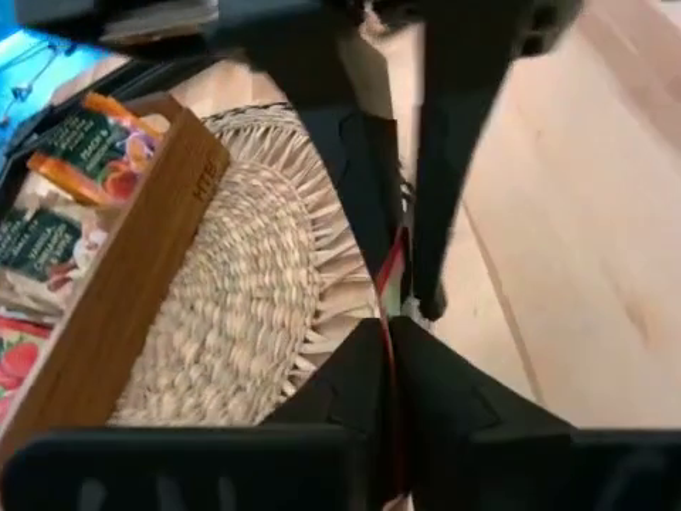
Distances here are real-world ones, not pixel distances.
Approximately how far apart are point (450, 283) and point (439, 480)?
0.154 m

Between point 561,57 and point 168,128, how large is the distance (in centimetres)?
25.3

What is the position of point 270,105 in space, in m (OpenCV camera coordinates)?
(-0.055, -0.117, 0.362)

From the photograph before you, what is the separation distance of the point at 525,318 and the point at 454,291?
0.034 metres

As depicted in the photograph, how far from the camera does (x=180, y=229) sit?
1.000 feet

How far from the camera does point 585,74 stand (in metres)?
0.246

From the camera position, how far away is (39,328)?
0.873 feet

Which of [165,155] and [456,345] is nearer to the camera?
[456,345]

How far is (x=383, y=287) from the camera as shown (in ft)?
0.362

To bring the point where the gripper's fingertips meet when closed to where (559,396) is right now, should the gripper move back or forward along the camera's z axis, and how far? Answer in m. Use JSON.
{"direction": "forward", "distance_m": 0.061}

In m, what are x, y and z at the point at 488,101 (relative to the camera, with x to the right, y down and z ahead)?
(0.031, -0.032, 0.095)

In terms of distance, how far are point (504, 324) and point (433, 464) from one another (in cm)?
13.6

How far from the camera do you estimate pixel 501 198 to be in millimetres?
228

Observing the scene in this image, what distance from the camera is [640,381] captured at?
6.34 inches

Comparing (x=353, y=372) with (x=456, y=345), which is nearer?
(x=353, y=372)

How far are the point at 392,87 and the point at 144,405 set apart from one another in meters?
0.253

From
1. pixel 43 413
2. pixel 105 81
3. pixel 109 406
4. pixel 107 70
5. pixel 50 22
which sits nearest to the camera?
pixel 50 22

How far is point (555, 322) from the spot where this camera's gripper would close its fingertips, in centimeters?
10.7

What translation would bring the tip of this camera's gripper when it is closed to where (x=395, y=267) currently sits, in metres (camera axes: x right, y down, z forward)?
(0.002, -0.017, 0.003)

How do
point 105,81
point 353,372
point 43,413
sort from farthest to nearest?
1. point 105,81
2. point 43,413
3. point 353,372

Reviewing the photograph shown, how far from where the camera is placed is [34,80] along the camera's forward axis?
3.473m

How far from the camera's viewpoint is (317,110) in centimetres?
10.6

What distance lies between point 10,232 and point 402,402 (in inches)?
11.59

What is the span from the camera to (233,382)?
0.236 m

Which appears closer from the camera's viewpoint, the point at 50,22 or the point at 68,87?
the point at 50,22

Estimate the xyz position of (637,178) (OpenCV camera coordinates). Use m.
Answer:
(0.132, -0.034, 0.202)

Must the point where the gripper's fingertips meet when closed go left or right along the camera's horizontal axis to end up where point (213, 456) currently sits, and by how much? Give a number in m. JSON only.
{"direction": "left", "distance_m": 0.021}
